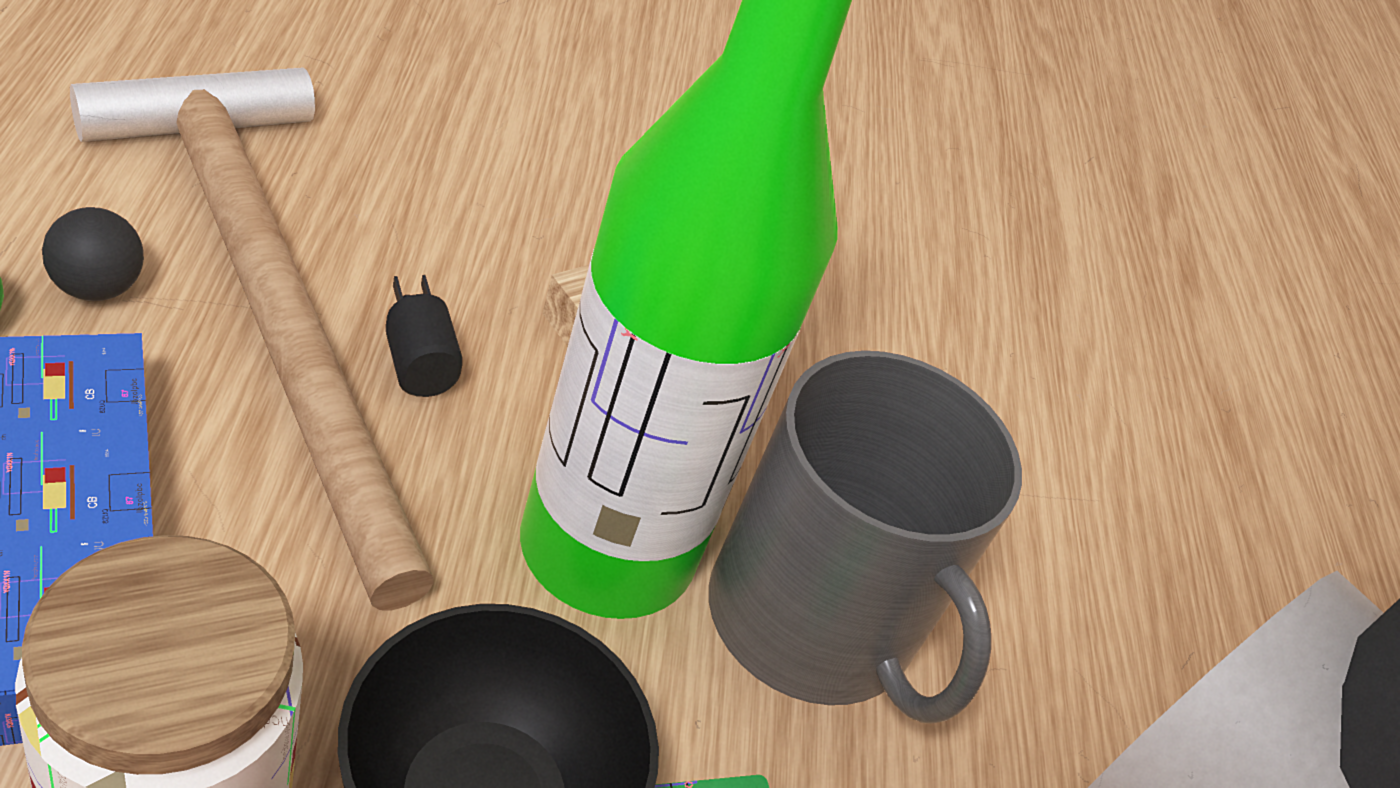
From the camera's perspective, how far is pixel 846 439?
573 mm

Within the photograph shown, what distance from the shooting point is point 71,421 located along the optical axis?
0.52 metres

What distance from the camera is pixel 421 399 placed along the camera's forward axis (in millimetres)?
611

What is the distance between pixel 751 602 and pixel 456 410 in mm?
164

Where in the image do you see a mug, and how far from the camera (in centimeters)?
(849,571), 49.7 centimeters

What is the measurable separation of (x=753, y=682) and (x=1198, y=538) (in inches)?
10.09

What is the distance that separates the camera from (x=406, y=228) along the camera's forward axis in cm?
68.3

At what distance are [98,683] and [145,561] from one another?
3.9 cm

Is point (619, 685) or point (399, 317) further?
point (399, 317)

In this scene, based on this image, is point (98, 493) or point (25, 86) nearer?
point (98, 493)

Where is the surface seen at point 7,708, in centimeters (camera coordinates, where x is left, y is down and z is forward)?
(22.3, 10.1, 44.8)

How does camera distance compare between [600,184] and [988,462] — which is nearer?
[988,462]

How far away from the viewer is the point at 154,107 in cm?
66.4

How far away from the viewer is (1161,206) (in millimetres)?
872

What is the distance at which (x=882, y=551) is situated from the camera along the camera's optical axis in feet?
1.59

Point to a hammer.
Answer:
(274, 293)

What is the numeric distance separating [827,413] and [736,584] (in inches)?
3.03

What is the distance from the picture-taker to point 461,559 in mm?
559

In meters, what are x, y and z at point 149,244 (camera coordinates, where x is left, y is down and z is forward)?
(0.250, -0.068, 0.632)
